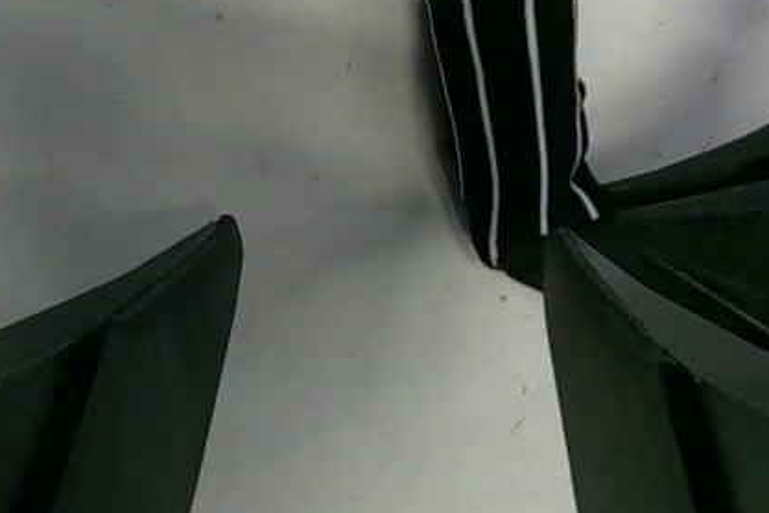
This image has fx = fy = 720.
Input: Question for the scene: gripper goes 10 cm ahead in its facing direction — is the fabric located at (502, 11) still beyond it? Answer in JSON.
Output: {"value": false}
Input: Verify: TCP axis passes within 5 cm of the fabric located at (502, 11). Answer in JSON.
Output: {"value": true}
